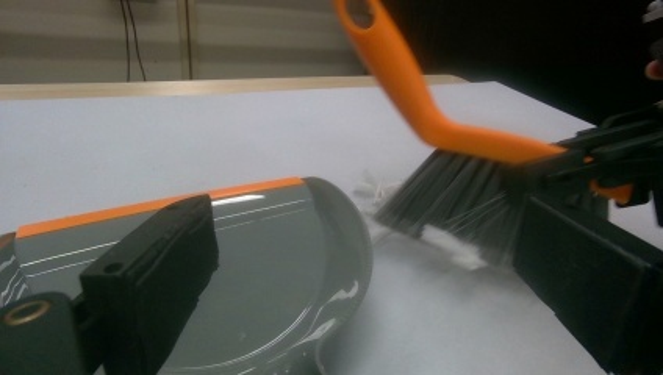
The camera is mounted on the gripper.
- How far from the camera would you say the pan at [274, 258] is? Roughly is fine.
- 21 centimeters
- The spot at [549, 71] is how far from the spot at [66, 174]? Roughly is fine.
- 120 centimeters
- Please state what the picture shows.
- The picture shows an orange and grey brush beside a grey dustpan with an orange edge on a pale work surface, with white debris near the bristles and dark gripper parts in the foreground.
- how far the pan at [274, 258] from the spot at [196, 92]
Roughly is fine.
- 31 centimeters
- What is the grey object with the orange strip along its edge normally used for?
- Collecting swept-up debris
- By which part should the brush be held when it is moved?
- By its orange handle
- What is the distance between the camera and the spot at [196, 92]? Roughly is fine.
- 43 centimeters
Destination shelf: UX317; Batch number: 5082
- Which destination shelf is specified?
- The specified destination shelf is UX317.
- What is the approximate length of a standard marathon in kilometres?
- A standard marathon is approximately 42.2 kilometres long.
